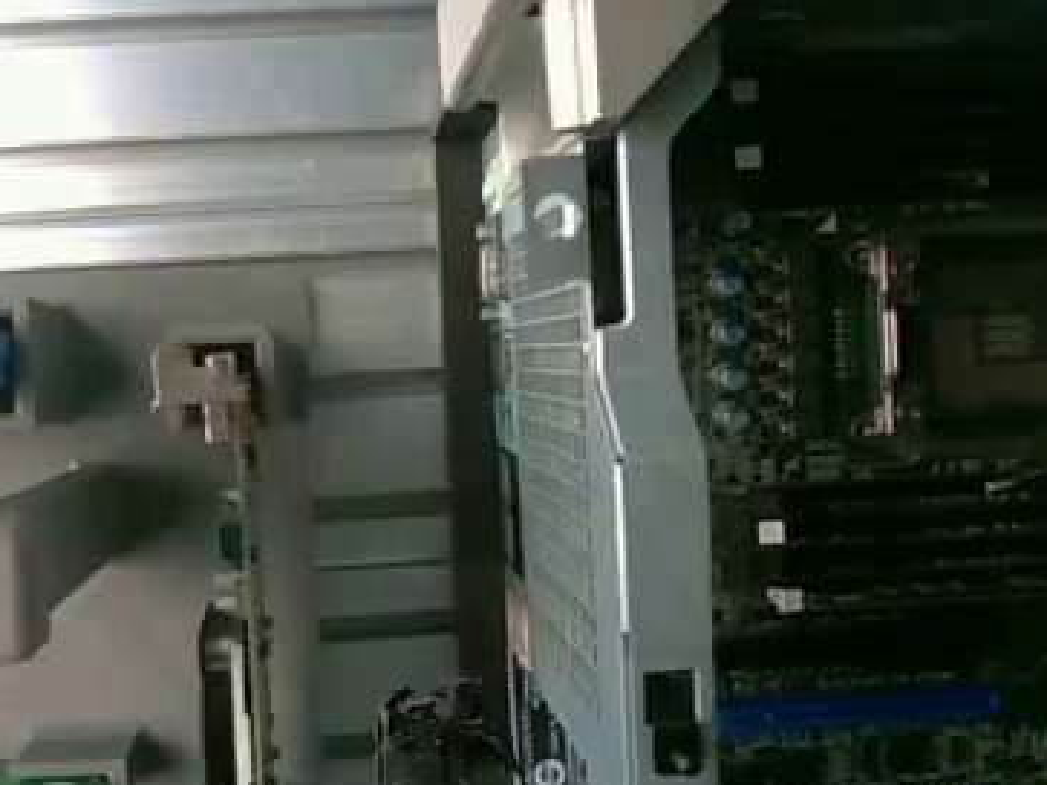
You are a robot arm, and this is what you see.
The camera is 37.1 centimeters above the work surface.
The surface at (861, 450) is 1.7 centimeters above the work surface.
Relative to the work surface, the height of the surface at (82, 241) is 0.0 centimeters.
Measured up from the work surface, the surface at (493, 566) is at 1.7 centimeters.
